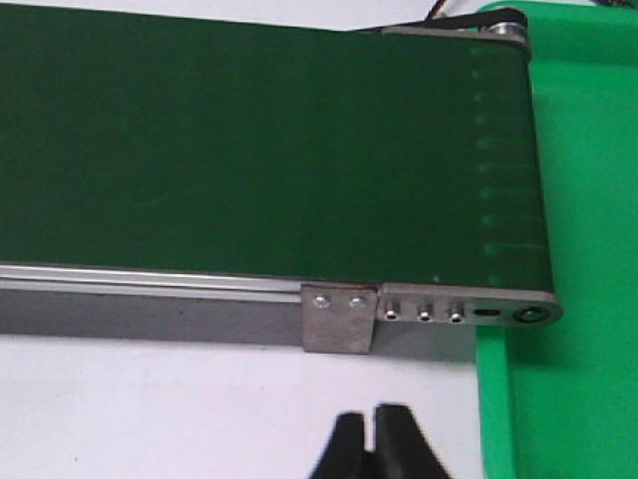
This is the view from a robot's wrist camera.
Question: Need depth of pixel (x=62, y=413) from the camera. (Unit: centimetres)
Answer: Looks like 34.4 centimetres.

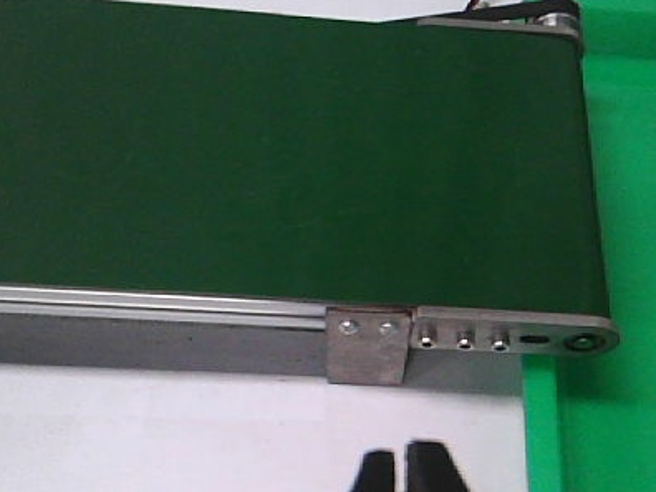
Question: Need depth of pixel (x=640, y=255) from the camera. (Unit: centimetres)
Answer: Looks like 39.3 centimetres.

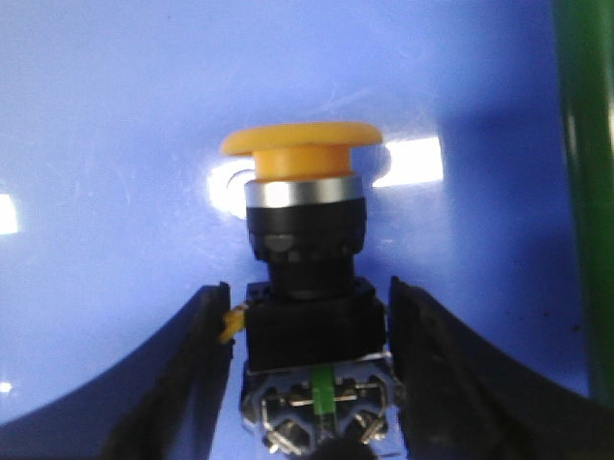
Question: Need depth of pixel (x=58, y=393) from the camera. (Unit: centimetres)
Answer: Looks like 16.4 centimetres.

